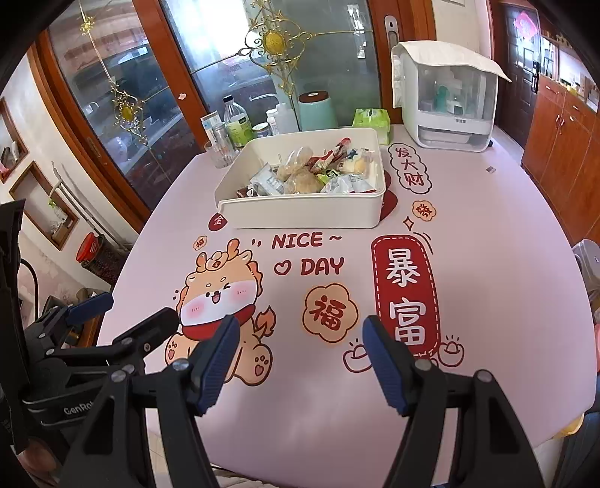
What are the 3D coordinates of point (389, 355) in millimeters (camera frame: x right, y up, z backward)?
(37, -40, -84)

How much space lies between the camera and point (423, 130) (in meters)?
0.462

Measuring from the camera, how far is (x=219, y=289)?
0.390 m

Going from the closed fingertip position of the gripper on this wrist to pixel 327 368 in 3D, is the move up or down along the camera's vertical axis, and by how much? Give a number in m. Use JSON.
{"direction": "down", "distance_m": 0.110}

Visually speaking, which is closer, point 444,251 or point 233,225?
point 444,251

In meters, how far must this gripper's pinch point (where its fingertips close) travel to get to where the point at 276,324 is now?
0.215

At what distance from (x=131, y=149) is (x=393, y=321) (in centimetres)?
154.3

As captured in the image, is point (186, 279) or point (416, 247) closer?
point (416, 247)

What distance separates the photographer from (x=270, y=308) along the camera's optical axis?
0.350 metres

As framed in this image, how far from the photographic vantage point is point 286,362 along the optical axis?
29.6 cm

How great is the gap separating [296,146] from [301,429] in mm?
574

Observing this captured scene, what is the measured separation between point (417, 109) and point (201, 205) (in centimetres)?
60.8

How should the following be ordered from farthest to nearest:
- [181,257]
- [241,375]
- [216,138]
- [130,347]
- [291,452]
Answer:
1. [216,138]
2. [181,257]
3. [241,375]
4. [291,452]
5. [130,347]

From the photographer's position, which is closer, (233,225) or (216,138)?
(233,225)

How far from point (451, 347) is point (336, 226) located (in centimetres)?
27.7

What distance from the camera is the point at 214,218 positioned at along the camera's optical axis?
0.511 metres

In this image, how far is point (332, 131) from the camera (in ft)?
1.541

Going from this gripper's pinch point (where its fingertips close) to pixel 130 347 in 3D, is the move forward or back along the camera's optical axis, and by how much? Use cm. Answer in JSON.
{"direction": "back", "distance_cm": 4.1}

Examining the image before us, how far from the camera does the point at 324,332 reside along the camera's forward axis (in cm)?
31.0

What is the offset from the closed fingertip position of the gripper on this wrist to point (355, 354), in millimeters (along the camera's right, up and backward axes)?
(72, -92, -153)

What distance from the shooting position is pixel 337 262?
1.214 feet

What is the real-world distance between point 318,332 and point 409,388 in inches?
9.84

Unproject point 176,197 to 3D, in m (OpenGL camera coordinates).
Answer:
(-0.392, 0.191, -0.627)

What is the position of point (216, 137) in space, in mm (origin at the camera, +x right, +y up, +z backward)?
(-283, 403, -651)

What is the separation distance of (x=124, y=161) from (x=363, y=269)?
1386 mm

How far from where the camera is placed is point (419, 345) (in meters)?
0.265

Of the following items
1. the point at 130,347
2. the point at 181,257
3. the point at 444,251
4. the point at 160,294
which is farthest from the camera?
the point at 181,257
